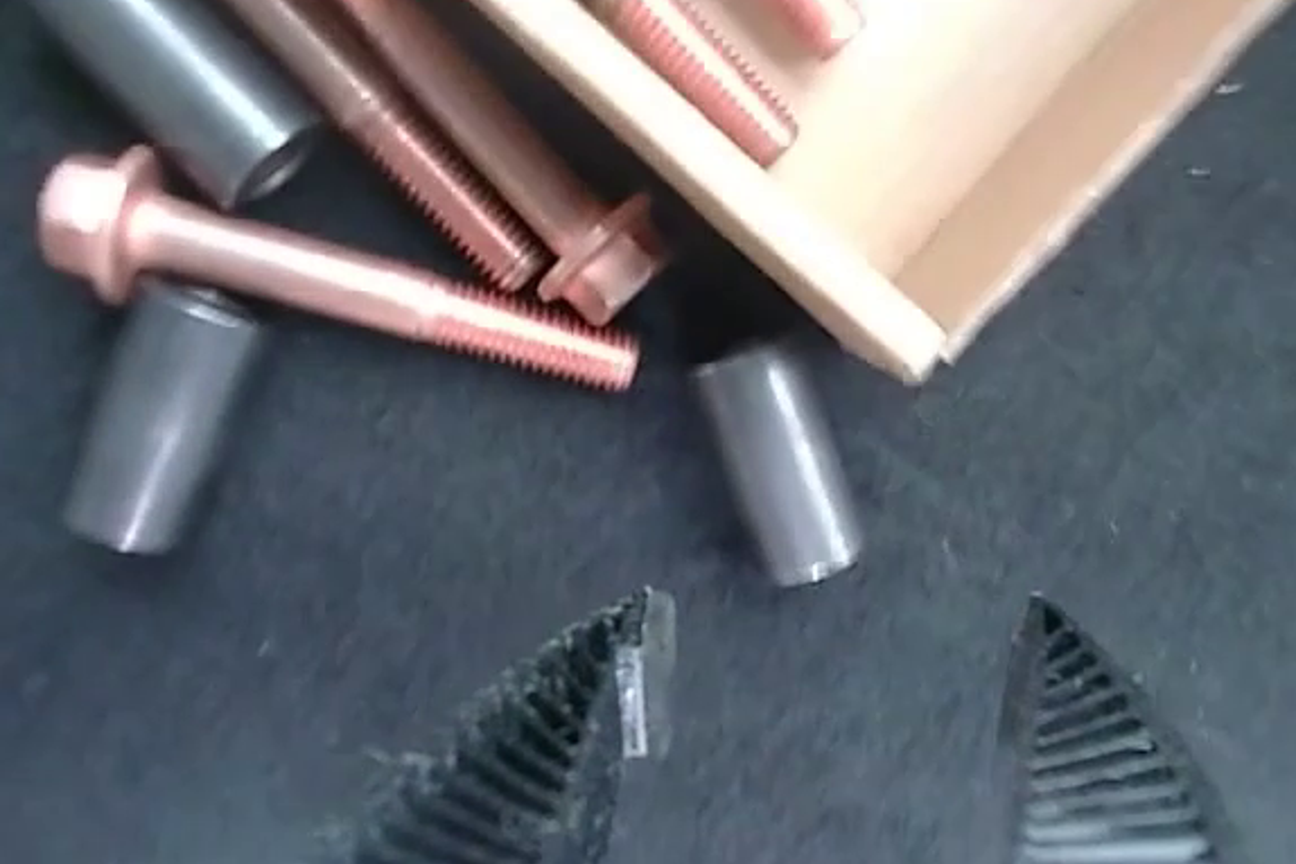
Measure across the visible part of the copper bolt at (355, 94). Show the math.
Actual size: about 1.0 cm
Endpoints: (332, 117), (384, 67)
Size in the image = sqrt((384 - 332)^2 + (117 - 67)^2) = 72 px
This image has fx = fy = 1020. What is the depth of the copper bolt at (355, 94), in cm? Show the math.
Distance from the camera = focal length * actual size / size in the image = 1020 * 1.0 / 72 = 14.2 cm
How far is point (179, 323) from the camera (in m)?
0.147
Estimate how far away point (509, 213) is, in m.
0.155
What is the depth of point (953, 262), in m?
0.156
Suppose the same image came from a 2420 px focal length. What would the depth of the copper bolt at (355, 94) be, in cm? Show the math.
Distance from the camera = focal length * actual size / size in the image = 2420 * 1.0 / 72 = 33.6 cm
